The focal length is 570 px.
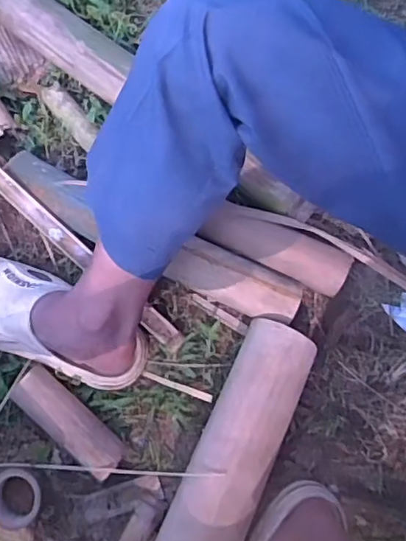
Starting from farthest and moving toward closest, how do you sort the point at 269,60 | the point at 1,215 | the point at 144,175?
1. the point at 1,215
2. the point at 144,175
3. the point at 269,60

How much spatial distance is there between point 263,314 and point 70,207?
0.902 ft

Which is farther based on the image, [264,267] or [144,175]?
[264,267]

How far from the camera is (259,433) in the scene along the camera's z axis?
664 millimetres

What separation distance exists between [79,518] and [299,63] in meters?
0.58

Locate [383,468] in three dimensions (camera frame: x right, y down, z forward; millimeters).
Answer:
(222, 243, 749)

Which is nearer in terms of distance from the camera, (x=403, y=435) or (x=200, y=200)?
(x=200, y=200)

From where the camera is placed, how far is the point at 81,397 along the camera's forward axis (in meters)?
0.73

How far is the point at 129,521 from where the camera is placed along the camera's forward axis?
72.5cm

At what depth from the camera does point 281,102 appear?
467 mm

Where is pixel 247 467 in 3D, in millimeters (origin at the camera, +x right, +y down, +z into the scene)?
(48, 213, 650)

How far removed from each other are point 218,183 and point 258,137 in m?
0.08

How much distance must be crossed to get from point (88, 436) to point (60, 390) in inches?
2.52

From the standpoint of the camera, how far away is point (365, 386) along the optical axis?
768 millimetres

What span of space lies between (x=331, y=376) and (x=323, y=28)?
0.47m

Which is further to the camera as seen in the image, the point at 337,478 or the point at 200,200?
the point at 337,478

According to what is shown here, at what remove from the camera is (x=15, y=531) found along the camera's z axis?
710mm

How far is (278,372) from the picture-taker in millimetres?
691

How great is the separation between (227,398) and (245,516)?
124 millimetres

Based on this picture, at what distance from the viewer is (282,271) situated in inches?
29.46

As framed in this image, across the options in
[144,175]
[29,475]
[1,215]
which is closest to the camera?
[144,175]

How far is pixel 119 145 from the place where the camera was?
0.54 meters

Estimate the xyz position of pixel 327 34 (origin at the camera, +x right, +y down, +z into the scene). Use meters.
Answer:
(0.099, -0.188, 0.446)
